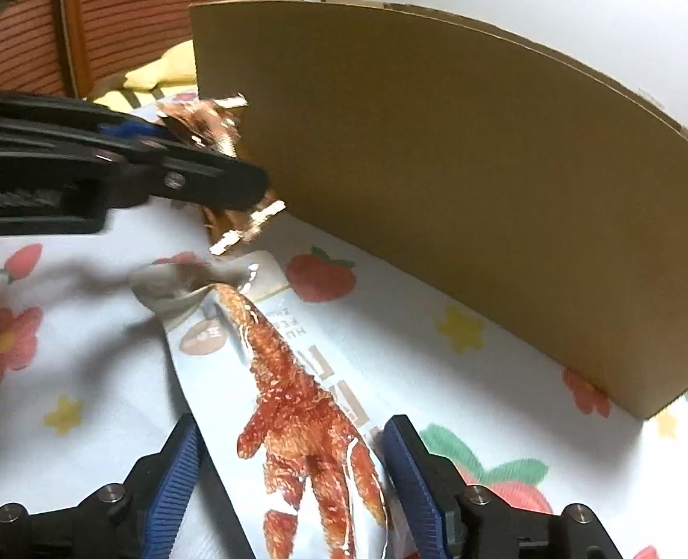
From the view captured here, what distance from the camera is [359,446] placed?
10.6 centimetres

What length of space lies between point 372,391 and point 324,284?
0.200 feet

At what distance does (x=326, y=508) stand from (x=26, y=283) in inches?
7.86

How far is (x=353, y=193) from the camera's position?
0.574ft

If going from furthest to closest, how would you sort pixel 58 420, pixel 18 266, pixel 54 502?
pixel 18 266 > pixel 58 420 > pixel 54 502

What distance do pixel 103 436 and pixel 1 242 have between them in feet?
0.62

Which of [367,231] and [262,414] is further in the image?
[367,231]

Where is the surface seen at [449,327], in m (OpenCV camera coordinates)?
(0.049, 0.021, 0.167)

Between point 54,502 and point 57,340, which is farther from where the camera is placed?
point 57,340

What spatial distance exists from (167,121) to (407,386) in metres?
0.14

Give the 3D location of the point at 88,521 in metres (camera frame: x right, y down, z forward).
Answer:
(-0.052, 0.050, 0.051)

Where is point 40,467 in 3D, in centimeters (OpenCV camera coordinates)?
(-11.4, 6.9, 9.2)

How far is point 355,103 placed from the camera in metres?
0.14

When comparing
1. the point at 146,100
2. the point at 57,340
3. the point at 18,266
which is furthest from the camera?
the point at 146,100

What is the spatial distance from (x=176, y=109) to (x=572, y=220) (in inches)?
5.91

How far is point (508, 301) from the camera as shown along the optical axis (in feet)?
0.52

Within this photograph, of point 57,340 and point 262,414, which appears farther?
point 57,340

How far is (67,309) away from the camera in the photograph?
0.15 meters

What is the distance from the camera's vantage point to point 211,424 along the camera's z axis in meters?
0.10

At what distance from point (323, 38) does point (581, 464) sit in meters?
0.21

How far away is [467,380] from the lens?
14.7 centimetres

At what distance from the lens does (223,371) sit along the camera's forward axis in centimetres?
11.7

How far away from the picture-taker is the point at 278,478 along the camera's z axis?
0.09 meters
